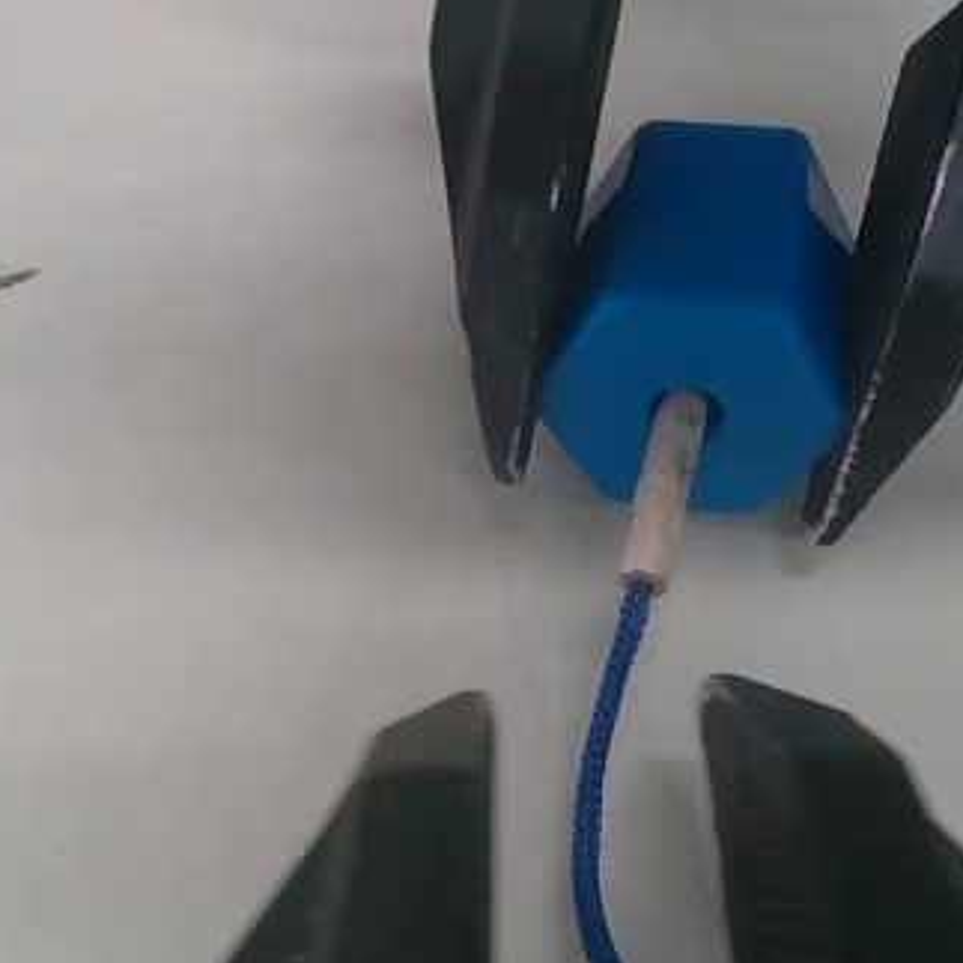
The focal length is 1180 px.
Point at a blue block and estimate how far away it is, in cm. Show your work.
Location: (711, 275)
Opposite edges: (567, 308), (838, 325)
Span in the image = √((838 − 567)² + (325 − 308)²) = 272 px
Physical span ≈ 2.5 cm
Distance from the camera = focal length × physical span / span in the image = 1180 × 2.5 / 272 = 10.8 cm
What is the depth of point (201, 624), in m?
0.121
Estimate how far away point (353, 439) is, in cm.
13.3
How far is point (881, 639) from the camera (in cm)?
11.9
